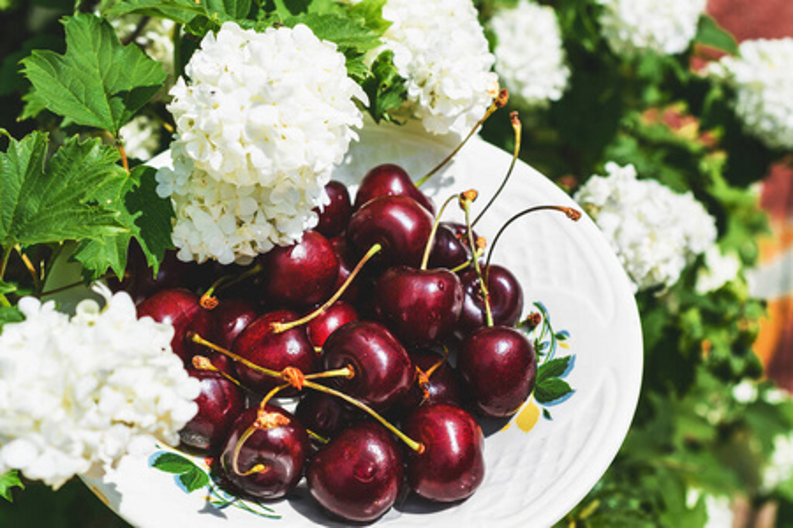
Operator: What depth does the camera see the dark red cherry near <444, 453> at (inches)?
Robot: 11.2 inches from the camera.
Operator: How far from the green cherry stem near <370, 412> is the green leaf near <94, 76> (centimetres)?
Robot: Estimated: 11.8 centimetres.
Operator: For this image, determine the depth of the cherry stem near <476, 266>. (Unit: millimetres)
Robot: It's roughly 308 millimetres from the lens.
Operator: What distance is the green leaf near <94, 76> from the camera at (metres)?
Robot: About 0.304 metres.
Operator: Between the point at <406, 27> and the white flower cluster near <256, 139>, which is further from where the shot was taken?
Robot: The point at <406, 27>, I'd say.
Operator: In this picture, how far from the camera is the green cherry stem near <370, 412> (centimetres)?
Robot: Depth: 28.3 centimetres.
